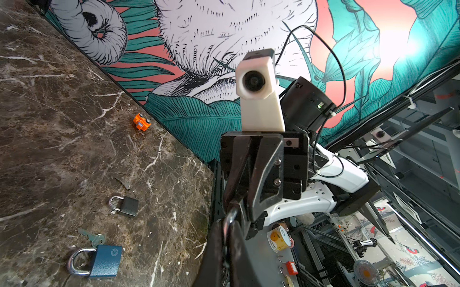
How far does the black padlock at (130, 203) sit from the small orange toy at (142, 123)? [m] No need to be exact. About 0.22 meters apart.
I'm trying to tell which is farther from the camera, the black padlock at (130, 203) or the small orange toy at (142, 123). I'd go with the small orange toy.
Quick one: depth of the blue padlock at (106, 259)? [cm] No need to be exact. It's 23 centimeters away.
